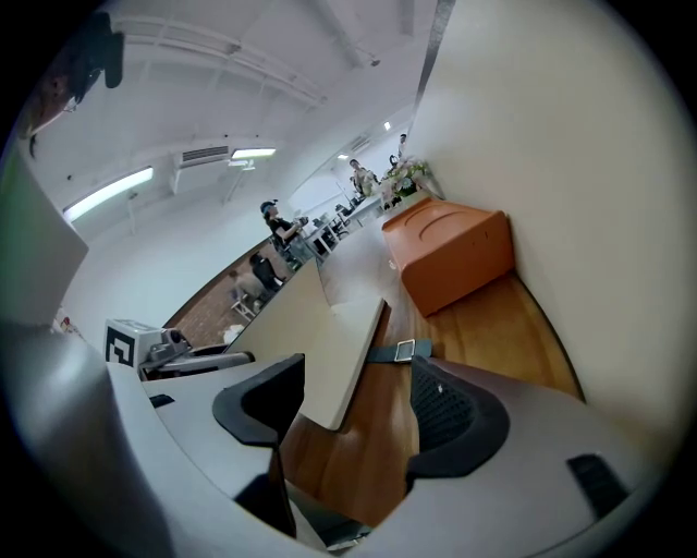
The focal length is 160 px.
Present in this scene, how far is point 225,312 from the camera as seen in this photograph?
103.83 inches

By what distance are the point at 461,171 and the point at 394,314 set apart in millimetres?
255

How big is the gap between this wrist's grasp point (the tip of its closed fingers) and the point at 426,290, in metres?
0.123

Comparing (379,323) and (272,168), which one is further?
(272,168)

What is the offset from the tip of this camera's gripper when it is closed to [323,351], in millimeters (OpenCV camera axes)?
(-44, 68, 140)

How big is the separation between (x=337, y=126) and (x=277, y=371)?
16.442ft

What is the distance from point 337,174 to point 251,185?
2588 mm

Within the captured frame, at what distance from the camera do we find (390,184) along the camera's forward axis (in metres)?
0.483

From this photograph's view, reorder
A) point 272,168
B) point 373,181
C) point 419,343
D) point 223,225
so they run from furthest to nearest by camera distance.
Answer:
1. point 272,168
2. point 223,225
3. point 373,181
4. point 419,343

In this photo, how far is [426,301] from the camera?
0.621 feet

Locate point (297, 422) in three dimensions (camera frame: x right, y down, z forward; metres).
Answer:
(-0.075, 0.191, 0.165)

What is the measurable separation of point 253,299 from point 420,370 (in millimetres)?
3358

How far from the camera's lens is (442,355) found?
0.150 m

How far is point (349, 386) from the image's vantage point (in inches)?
6.78

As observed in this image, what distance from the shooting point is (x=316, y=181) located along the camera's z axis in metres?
4.697

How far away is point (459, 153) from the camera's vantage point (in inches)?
7.01

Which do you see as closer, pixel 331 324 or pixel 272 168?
pixel 331 324

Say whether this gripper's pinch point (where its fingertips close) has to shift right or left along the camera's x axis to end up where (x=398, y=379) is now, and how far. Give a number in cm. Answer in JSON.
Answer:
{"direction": "right", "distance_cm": 5.3}

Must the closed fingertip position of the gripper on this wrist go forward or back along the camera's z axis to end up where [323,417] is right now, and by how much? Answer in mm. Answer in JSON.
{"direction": "forward", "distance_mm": 45}

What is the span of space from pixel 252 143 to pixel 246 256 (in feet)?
8.399

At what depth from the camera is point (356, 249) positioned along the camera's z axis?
25.26 inches

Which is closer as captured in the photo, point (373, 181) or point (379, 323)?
point (379, 323)

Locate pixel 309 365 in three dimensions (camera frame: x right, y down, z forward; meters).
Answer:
(-0.074, 0.144, 0.239)

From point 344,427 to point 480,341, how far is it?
0.553 ft

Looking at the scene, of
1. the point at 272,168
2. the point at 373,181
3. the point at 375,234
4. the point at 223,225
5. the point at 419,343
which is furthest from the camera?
the point at 272,168

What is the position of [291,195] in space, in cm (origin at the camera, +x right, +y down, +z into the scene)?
(-204.7, -255.2, 471.1)

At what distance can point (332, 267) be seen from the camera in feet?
2.116
